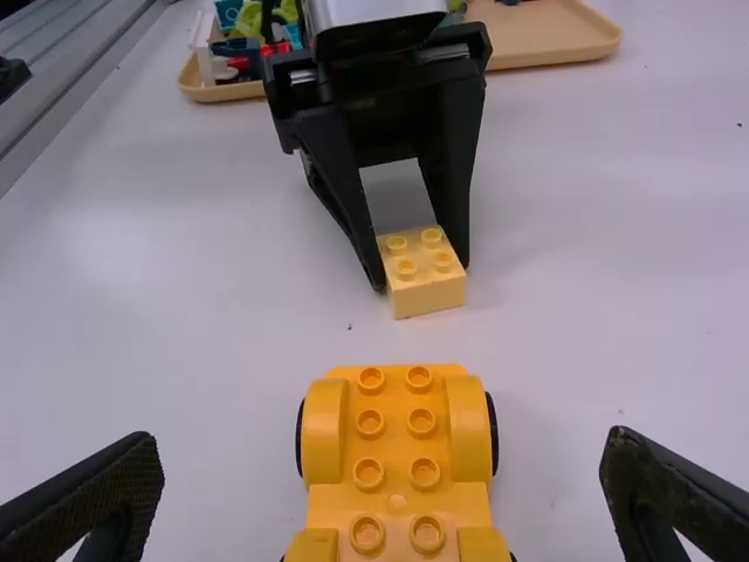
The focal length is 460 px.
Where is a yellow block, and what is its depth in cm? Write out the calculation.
Pixel: (425, 272)
Endpoints: (415, 230), (432, 310)
Size in pixels = sqrt((432 - 415)**2 + (310 - 230)**2) = 82 px
True size ~ 3.8 cm
Distance = focal length * true size / size in pixels = 460 * 3.8 / 82 = 21.3 cm
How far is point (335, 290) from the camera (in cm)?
21.9
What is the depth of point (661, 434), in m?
0.16
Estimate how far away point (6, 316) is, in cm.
22.6
